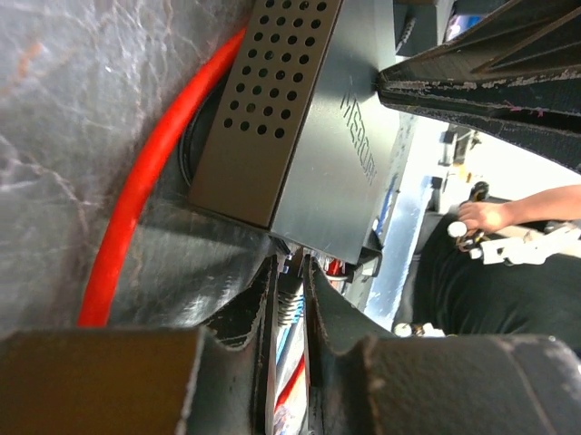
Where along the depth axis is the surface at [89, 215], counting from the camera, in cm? 8.1 cm
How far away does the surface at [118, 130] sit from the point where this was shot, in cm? 8.3 cm
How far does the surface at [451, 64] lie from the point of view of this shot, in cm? 12.9 cm
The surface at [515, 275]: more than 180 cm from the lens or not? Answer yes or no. No
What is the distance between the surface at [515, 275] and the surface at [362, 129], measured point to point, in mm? 888 mm
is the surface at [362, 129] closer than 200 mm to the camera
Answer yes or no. Yes
